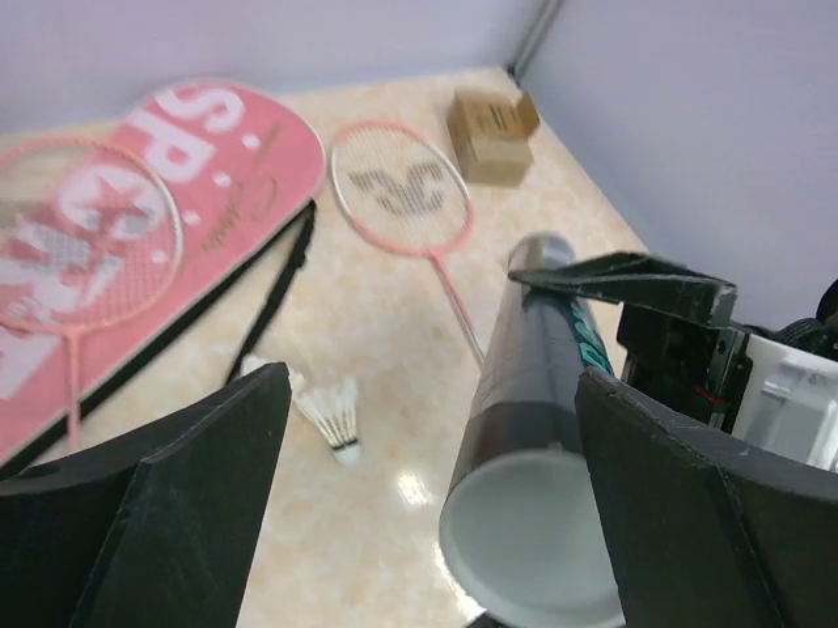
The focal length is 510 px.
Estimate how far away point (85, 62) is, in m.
0.57
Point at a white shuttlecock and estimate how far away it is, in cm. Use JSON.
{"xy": [327, 406], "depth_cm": 49.7}
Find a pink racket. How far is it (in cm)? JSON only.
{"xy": [92, 236], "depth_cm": 53.4}
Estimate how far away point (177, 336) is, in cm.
52.6
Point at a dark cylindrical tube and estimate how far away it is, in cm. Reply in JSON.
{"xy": [521, 543], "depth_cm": 15.1}
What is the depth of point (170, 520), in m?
0.09
